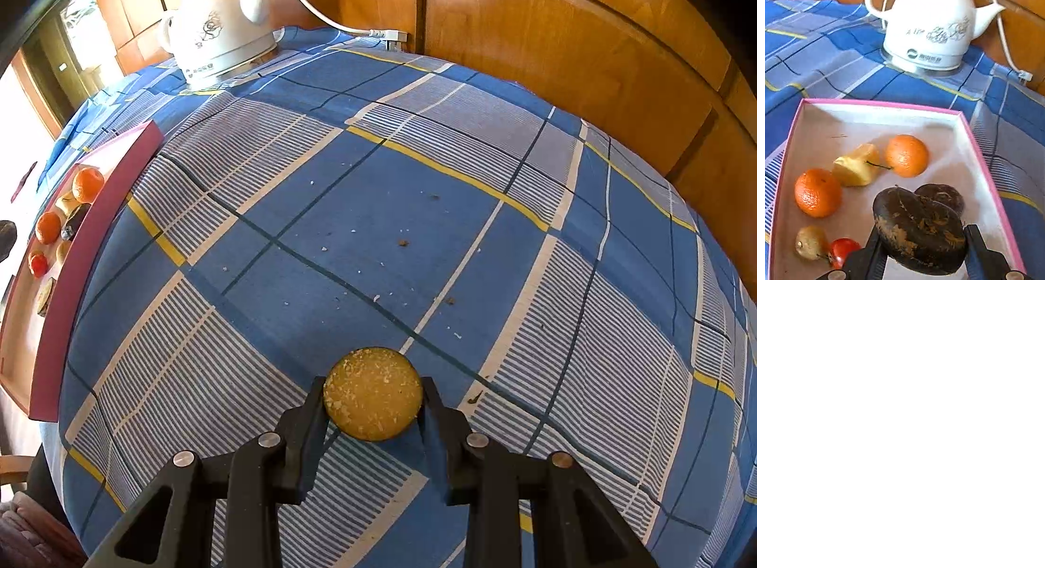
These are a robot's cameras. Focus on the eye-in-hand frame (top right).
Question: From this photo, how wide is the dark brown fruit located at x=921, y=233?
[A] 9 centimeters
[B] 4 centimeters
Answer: [B]

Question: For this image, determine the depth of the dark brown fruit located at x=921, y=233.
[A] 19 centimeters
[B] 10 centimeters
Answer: [B]

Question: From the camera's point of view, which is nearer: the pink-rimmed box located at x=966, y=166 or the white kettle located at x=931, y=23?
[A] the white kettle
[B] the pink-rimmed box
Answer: [B]

